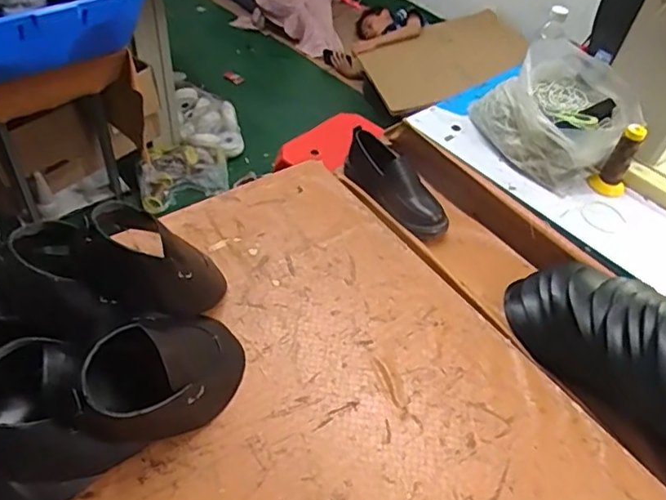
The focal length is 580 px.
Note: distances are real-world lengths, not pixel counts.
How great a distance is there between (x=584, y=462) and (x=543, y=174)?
1.578 ft

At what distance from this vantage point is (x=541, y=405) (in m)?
0.768

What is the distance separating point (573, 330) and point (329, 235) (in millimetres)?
389

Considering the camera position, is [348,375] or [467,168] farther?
[467,168]

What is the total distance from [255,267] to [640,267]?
600 mm

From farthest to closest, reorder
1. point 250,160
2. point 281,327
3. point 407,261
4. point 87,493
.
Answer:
point 250,160 > point 407,261 > point 281,327 > point 87,493

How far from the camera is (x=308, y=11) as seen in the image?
8.632ft

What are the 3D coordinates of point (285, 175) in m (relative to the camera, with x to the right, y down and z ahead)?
(-0.087, -0.136, 1.048)

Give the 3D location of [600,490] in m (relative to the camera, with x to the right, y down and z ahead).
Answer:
(0.322, 0.290, 0.700)

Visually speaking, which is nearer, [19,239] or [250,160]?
[19,239]

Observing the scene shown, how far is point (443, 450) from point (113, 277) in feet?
1.477

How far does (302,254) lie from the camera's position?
919mm

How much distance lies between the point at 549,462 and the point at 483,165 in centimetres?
52.0

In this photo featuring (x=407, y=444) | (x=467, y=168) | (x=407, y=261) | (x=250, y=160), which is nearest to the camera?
(x=407, y=444)

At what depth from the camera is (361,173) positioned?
3.487ft

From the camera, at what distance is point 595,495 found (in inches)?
27.39

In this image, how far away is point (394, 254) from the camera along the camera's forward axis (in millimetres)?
932

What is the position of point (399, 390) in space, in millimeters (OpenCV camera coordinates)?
(88, 186, 772)

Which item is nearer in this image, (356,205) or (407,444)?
(407,444)

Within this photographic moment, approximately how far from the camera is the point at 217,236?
3.090ft

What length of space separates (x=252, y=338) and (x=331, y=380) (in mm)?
125

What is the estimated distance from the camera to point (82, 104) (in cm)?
134.3

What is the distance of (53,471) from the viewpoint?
0.619m
